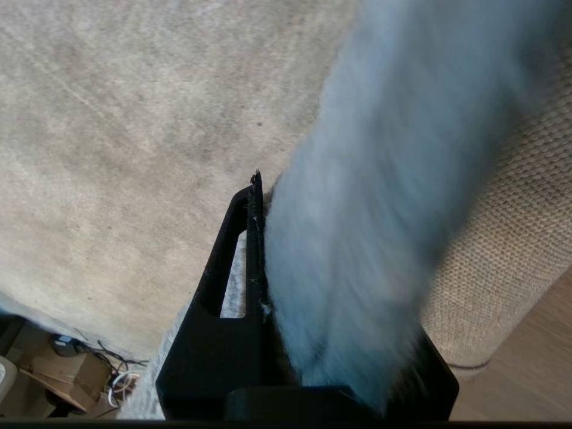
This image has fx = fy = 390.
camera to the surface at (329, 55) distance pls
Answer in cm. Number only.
22.3
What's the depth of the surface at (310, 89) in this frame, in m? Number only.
0.243
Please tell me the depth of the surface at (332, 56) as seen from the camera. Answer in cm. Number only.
22.3
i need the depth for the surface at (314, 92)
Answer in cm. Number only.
24.4
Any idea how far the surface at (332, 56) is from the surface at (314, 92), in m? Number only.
0.026
